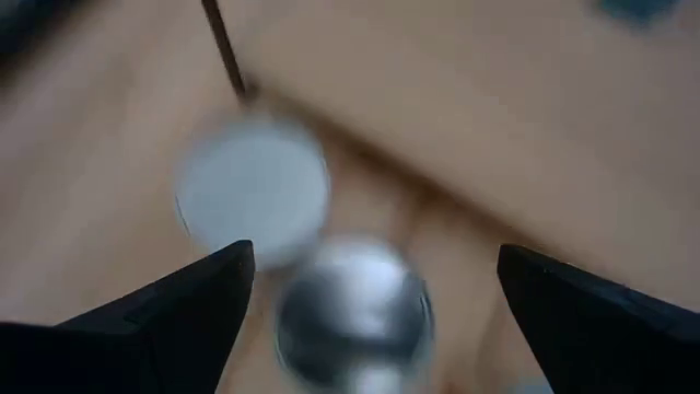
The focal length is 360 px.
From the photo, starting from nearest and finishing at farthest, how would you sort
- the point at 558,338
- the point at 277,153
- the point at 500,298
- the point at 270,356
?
the point at 558,338
the point at 277,153
the point at 270,356
the point at 500,298

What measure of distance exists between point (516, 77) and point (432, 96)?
65mm

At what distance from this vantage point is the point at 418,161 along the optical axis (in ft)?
0.742

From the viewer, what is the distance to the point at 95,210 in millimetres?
230

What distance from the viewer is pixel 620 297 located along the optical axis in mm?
71

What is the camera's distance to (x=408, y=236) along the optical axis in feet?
0.827

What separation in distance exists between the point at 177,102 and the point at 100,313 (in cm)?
23.0

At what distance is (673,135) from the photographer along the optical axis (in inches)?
9.84

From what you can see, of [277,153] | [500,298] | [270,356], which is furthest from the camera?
[500,298]

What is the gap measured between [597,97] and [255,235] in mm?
254

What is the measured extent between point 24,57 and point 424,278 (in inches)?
12.72

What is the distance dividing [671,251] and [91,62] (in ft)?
1.378

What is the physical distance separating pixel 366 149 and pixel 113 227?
17.8 cm

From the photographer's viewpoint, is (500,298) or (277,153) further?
(500,298)

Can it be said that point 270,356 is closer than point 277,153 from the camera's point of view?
No

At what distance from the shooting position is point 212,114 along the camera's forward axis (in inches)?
10.13

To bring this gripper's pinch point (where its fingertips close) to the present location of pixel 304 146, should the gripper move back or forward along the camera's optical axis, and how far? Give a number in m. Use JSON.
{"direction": "forward", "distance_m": 0.049}

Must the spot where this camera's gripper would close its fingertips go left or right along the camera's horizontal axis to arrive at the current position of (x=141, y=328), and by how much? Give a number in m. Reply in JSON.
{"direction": "left", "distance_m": 0.045}

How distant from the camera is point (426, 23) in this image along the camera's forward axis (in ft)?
0.811

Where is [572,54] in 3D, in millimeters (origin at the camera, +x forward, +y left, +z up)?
(257, -161, 107)

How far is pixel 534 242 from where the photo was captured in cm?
23.4

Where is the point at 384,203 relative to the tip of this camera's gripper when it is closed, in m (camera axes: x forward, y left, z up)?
(0.146, -0.013, 0.018)

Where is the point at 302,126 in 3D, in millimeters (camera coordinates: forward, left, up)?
(263, 37, 55)

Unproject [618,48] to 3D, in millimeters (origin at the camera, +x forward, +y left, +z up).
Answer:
(263, -199, 114)

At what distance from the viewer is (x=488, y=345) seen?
23.6 centimetres

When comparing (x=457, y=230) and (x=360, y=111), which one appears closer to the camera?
(x=360, y=111)

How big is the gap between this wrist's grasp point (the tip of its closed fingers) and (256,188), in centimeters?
7.0
